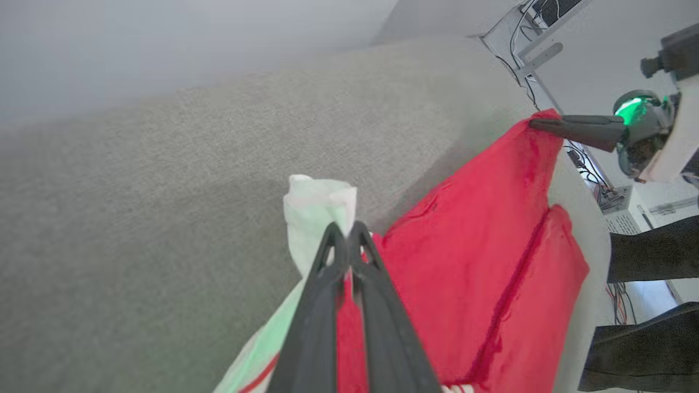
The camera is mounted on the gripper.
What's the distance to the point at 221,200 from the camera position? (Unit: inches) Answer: 8.0 in
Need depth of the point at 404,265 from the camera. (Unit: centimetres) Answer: 23.3 cm
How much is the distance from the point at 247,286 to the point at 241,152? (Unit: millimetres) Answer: 111 mm
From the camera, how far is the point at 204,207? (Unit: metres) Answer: 0.196 m
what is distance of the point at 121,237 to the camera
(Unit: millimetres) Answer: 166 mm
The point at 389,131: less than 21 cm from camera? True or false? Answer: False
